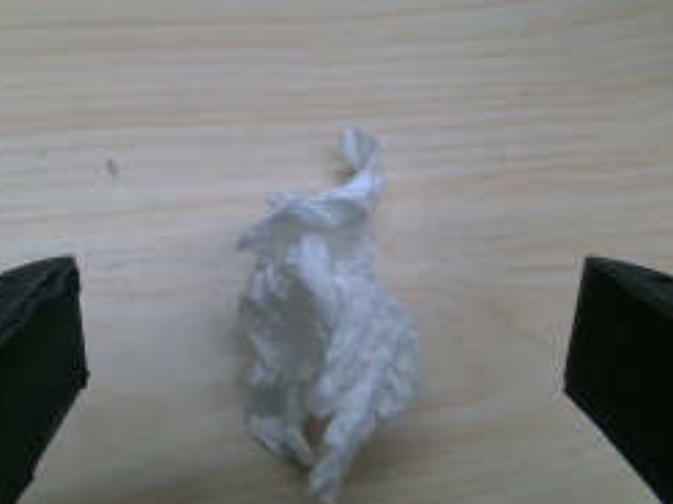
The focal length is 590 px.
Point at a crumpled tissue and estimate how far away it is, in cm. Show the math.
Location: (324, 341)
Edges: (242, 323), (406, 311)
Apparent size = √((406 − 242)² + (323 − 311)²) = 164 px
True size ≈ 3.2 cm
Depth = focal length × true size ÷ apparent size = 590 × 3.2 ÷ 164 = 11.5 cm
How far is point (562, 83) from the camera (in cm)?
18.2
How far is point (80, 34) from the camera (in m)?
0.178
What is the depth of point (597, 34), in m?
0.193
